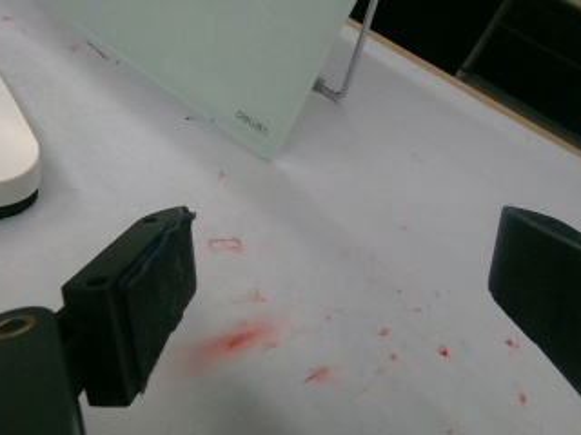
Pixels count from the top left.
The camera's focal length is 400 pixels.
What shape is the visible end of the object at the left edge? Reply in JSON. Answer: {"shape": "rounded"}
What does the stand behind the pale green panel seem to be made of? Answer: It seems to be made of metal.
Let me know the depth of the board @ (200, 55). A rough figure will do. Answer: ~22 centimetres
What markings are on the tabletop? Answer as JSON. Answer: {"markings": "red smudges and spots, with a few small dark marks"}
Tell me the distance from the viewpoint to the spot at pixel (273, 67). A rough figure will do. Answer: ~21 centimetres
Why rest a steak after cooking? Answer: So it keeps its juices
